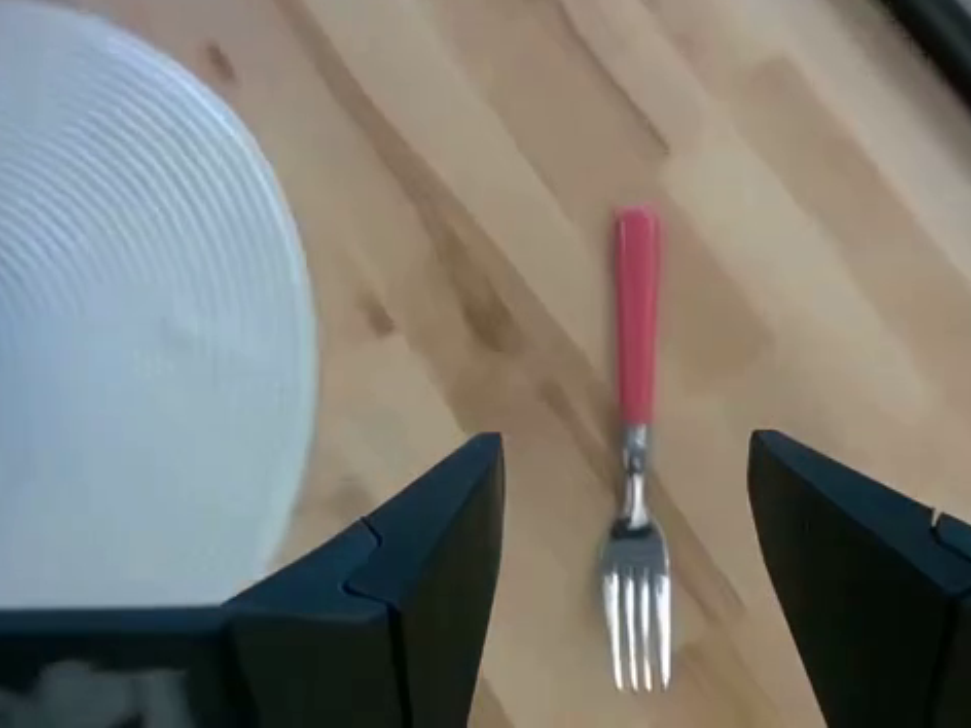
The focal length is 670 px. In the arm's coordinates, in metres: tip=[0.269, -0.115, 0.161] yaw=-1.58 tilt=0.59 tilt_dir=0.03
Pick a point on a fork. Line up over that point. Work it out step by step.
Fork: at (632, 430)
Spot straight below the gripper: (615, 493)
Gap right in the image ≈ 0.007 m
Gap up in the image ≈ 0.025 m
Image right, in the arm's axes = (cos(yaw), sin(yaw)) = (cos(-1.58), sin(-1.58)) = (-0.009, -1.000)
Image up, in the arm's axes = (-sin(yaw), cos(yaw)) = (1.000, -0.009)
Move = gap right × image right + gap up × image up = 0.007 × (-0.009, -1.000) + 0.025 × (1.000, -0.009) = (0.025, -0.007) m
Goal = tip + move = (0.269, -0.115) + (0.025, -0.007) = (0.294, -0.122) m
Distance to move = √(0.025² + (-0.007)²) = 0.026 m
Lined up already (within 0.02 m)? 0.026 ≥ 0.02, so no
